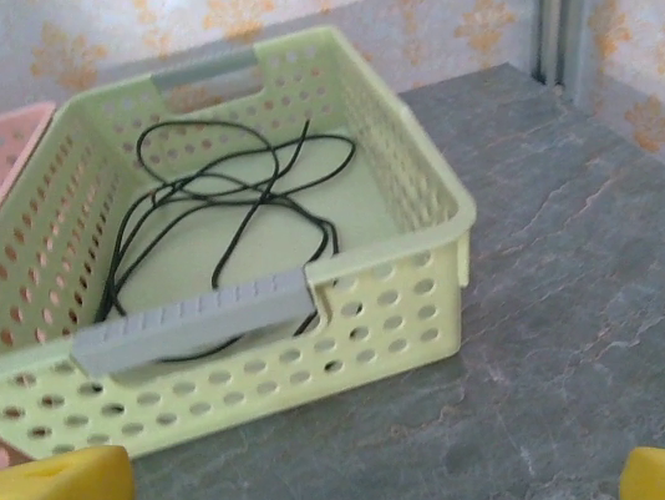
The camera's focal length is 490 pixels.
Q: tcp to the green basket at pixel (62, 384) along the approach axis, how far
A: Estimated 7.2 centimetres.
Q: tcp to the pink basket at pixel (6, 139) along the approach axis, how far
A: Estimated 29.7 centimetres.
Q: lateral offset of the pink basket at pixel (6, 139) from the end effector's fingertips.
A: It comes to 27.2 centimetres left.
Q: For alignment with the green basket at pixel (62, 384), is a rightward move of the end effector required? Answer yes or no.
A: no
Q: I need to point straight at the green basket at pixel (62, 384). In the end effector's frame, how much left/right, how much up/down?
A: It's 11.3 centimetres left and 3.4 centimetres down in the gripper's frame.
